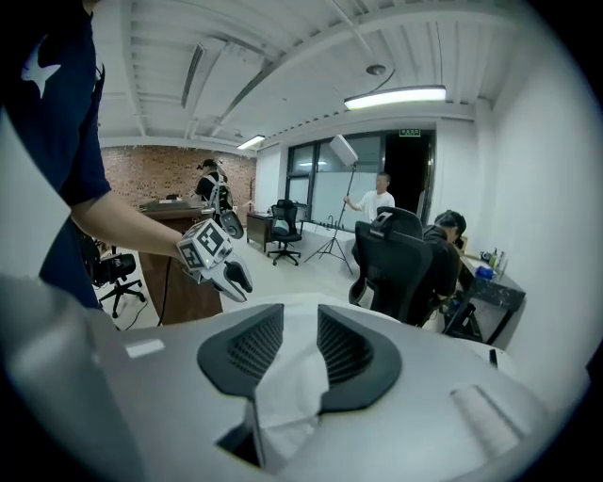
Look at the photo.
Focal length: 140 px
nearer the camera, the surface at <293, 282> or the surface at <176, 190>: The surface at <293, 282>.
the surface at <415, 248> depth (from camera): 0.51 m.
sensor-to-surface at <319, 194> distance: 3.31 m.
depth at the surface at <318, 194>: 3.34 m.
the surface at <219, 119> distance from lens: 2.25 m.
the surface at <319, 119> camera depth: 2.51 m.
Euclidean the surface at <293, 282>–the surface at <318, 194>: 2.24 m.
